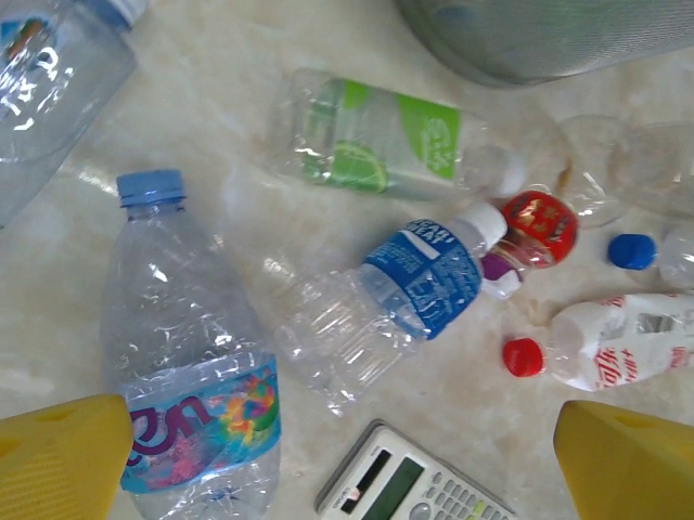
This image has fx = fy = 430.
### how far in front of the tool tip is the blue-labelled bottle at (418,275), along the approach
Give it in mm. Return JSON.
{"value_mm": 144}

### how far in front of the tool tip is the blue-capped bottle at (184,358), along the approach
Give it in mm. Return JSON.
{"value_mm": 99}

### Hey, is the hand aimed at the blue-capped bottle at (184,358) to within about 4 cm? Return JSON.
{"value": false}

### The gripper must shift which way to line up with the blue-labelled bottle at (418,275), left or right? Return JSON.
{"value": "right"}

